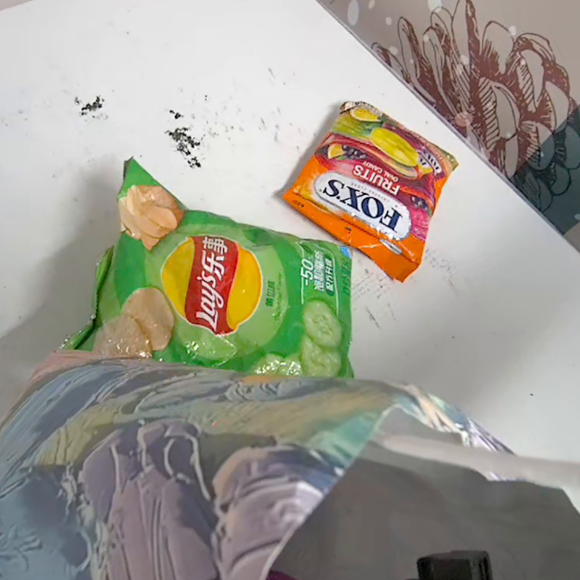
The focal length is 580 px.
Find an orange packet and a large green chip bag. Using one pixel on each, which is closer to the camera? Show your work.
Orange packet: at (370, 183), depth ≈ 54.0 cm
Large green chip bag: at (215, 290), depth ≈ 40.9 cm
Depths: 40.9 < 54.0
Closer to the camera: large green chip bag
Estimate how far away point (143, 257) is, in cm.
40.0
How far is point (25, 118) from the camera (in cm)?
51.7
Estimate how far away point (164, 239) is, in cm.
42.7
